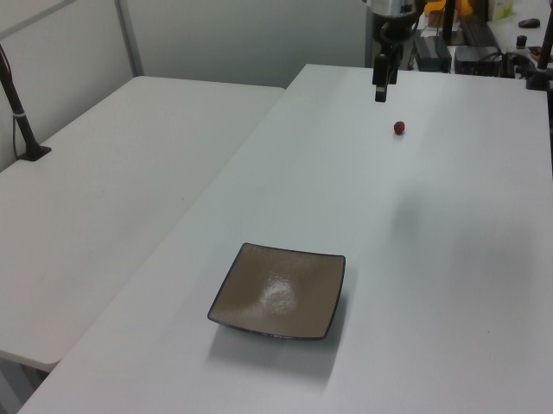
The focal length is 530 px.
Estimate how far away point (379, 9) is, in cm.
99.0
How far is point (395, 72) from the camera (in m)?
1.135
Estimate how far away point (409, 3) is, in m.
0.975
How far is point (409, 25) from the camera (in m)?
1.014
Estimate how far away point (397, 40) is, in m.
1.020
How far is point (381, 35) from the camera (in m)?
1.021
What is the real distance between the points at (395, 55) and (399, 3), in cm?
10.9
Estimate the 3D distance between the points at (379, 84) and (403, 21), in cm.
12.1
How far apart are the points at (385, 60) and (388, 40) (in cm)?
4.2
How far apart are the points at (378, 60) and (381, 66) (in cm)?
1.8
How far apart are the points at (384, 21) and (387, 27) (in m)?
0.011
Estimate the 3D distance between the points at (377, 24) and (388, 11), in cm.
4.1
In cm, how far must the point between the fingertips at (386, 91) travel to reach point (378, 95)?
5.8
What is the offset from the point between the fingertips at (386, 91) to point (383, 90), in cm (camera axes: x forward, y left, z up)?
-5.8, 1.9, -1.1
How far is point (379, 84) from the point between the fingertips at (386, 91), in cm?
8.8
